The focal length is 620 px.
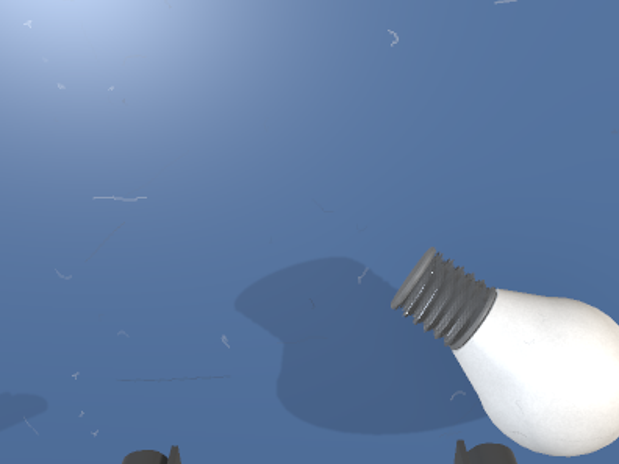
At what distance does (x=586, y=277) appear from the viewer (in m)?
0.219

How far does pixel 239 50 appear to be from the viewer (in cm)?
23.5

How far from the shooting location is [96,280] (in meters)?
0.279

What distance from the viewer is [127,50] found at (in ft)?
0.815

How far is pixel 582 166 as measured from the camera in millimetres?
211

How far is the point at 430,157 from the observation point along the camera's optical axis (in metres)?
0.225

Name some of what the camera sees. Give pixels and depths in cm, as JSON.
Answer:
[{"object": "bulb", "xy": [530, 358], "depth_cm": 18.5}]

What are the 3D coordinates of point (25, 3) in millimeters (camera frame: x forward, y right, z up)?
(256, -115, 93)

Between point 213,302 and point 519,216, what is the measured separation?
0.420 feet

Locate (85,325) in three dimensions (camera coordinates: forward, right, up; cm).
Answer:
(28.6, -10.3, -4.3)

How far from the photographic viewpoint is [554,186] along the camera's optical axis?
21.5 centimetres

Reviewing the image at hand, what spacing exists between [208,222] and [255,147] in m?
0.038

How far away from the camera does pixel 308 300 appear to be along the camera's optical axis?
251 millimetres

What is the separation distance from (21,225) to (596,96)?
0.241m
